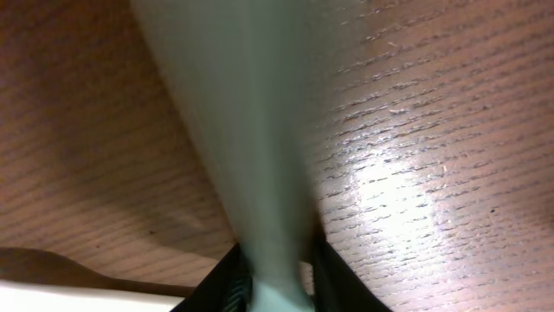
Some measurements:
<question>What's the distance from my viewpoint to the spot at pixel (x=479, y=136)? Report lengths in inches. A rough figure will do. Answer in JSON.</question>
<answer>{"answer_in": 3}</answer>
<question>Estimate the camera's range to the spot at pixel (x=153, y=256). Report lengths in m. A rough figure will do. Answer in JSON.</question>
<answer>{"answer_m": 0.09}</answer>
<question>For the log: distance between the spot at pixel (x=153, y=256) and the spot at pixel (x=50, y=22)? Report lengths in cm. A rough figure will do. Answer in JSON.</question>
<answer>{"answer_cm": 7}</answer>
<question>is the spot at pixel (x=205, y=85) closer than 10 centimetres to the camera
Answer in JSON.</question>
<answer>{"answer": true}</answer>
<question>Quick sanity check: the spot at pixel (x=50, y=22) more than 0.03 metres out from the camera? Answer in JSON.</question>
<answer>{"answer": true}</answer>
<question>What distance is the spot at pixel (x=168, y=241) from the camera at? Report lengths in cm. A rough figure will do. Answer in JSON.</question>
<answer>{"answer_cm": 9}</answer>
